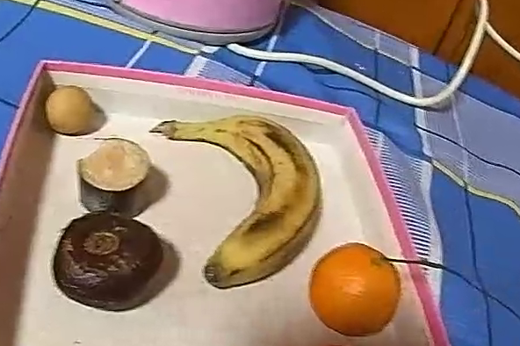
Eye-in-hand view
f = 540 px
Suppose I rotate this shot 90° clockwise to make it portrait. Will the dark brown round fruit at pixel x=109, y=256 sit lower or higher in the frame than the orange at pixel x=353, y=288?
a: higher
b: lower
a
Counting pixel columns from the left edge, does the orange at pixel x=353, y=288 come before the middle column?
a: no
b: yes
a
